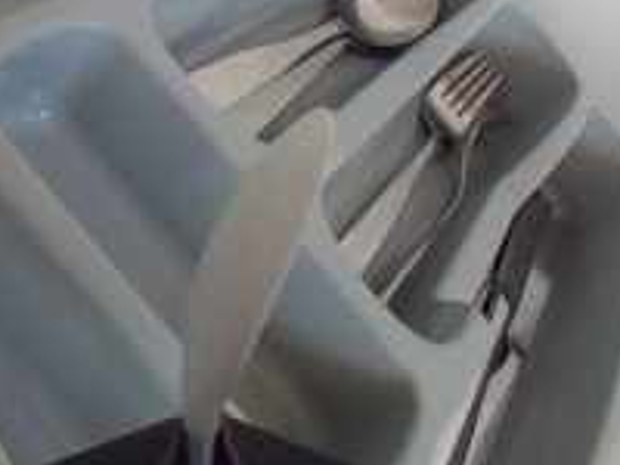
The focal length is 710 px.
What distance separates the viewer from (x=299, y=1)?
0.295 m

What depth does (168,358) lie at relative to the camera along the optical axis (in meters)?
0.132

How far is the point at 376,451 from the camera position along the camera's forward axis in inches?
6.24

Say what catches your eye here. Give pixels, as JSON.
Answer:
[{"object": "knife", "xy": [246, 268]}]

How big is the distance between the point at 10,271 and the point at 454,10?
269 mm

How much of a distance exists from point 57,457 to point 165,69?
0.092m

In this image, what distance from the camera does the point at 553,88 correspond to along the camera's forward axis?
0.332 metres

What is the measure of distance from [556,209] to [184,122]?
251mm

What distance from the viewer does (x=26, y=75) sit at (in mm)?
150

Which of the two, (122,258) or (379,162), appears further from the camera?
(379,162)

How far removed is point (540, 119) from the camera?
0.319 m

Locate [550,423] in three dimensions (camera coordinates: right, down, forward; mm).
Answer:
(85, 65, 230)

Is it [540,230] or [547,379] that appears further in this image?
[540,230]

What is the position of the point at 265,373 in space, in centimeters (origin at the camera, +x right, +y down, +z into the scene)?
(-1.1, 3.6, 17.8)

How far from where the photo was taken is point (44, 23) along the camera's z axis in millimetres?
146

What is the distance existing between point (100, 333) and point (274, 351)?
5.9 centimetres

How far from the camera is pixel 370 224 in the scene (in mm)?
252

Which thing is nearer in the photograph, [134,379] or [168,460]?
[168,460]
